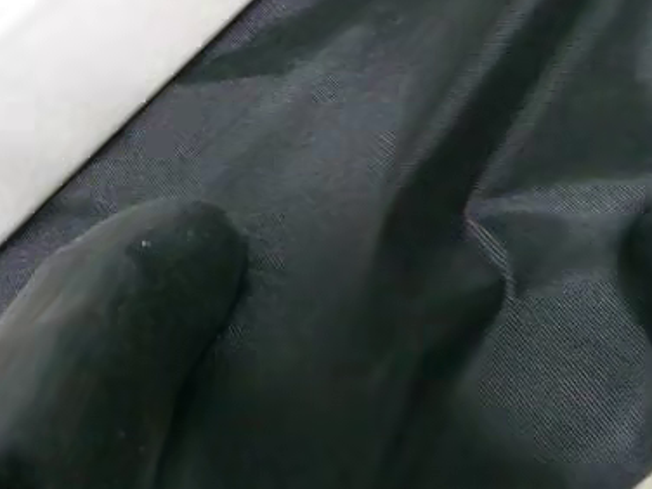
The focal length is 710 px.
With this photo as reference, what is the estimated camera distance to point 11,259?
10.9cm

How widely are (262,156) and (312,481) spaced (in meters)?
0.049

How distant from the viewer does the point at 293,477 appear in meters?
0.097

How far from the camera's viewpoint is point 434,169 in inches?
4.29

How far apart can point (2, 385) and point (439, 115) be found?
0.074m

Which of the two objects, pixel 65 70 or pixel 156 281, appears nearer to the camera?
pixel 156 281

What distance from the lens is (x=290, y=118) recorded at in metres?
0.115

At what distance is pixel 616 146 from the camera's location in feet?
0.357

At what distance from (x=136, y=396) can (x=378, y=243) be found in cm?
4.6

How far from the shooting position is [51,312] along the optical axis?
0.226 ft

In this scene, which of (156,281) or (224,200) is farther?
(224,200)

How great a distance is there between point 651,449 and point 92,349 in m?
0.072

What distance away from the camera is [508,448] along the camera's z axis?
0.098m

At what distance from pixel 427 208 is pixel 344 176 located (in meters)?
0.014

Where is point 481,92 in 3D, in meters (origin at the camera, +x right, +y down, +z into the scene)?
(0.026, -0.025, 0.113)

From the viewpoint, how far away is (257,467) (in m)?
0.096

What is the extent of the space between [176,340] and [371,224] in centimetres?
3.7

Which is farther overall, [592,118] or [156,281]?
[592,118]

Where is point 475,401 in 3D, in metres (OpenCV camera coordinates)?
(0.021, 0.022, 0.099)

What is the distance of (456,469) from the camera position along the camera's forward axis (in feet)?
0.324

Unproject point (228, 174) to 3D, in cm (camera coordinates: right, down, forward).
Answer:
(-1.5, -1.1, 11.2)
